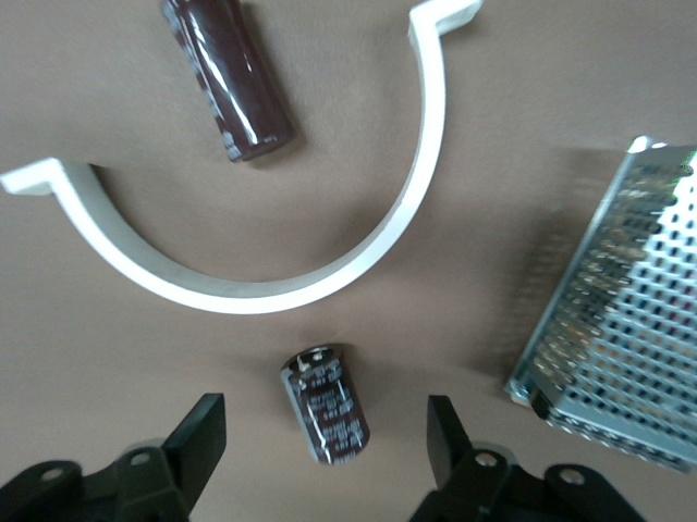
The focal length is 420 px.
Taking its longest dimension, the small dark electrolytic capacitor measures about 2 inches.
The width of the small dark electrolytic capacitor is 1 inch.
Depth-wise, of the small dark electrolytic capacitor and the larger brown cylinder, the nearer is the larger brown cylinder.
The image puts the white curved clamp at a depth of 7 inches.
